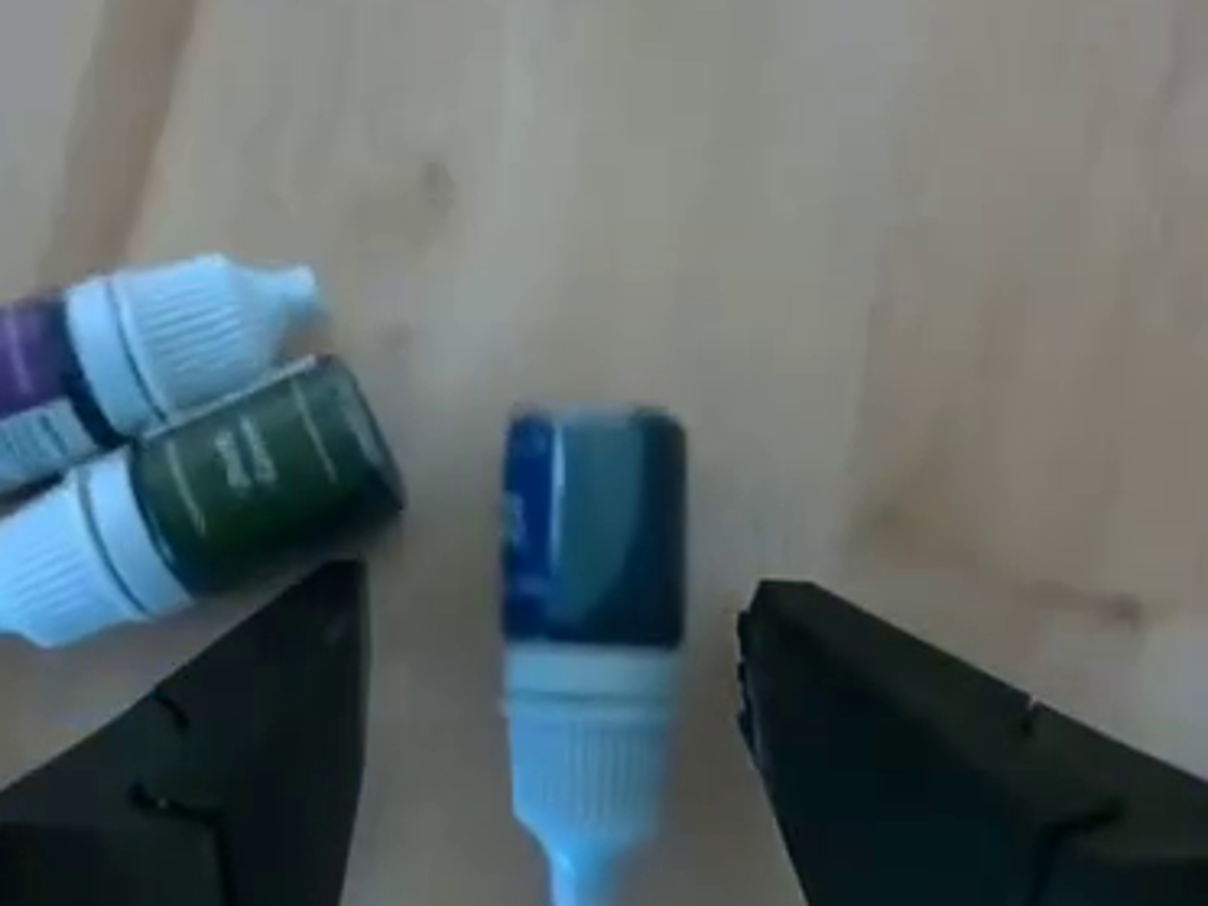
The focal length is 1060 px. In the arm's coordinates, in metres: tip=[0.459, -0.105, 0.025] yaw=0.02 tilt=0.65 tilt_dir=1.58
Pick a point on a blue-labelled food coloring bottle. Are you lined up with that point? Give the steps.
Blue-labelled food coloring bottle: pixel (582, 599)
Spot straight below the gripper: (567, 613)
Offset right in the image ~ 0.000 m
Offset up in the image ~ 0.000 m
Image right, in the arm's axes = (cos(yaw), sin(yaw)) = (cos(0.02), sin(0.02)) = (1.000, 0.020)
Image up, in the arm's axes = (-sin(yaw), cos(yaw)) = (-0.020, 1.000)
Move = offset right * image right + offset up * image up = 0.000 * (1.000, 0.020) + 0.000 * (-0.020, 1.000) = (0.000, 0.000) m
Target = tip + move = (0.459, -0.105) + (0.000, 0.000) = (0.459, -0.105) m
Length of the move = sqrt(0.000**2 + 0.000**2) = 0.000 m
Lined up (within 0.02 m)? 0.000 < 0.02, so yes
